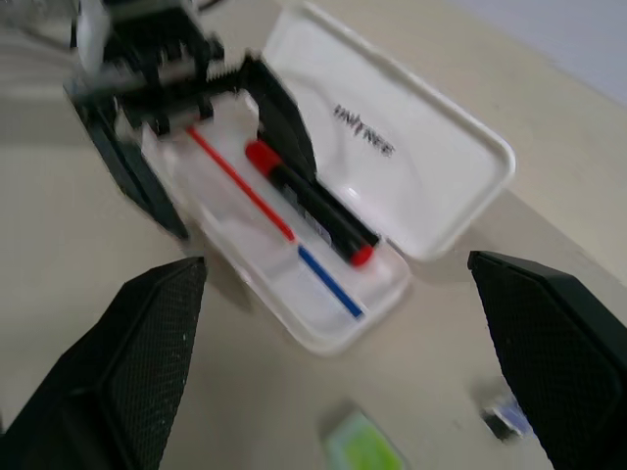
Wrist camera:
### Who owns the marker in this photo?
The photo can't tell me who owns the marker.

### Which is farther away in this picture, point (535, 305) or the thin red-blue stick @ (278, 224)?
the thin red-blue stick @ (278, 224)

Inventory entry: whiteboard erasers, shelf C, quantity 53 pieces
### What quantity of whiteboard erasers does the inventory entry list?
53 pieces

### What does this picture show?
A dark robotic gripper reaches into an open white case holding a marker and a thin red and blue stick, on a pale surface with a blurry green object nearby.

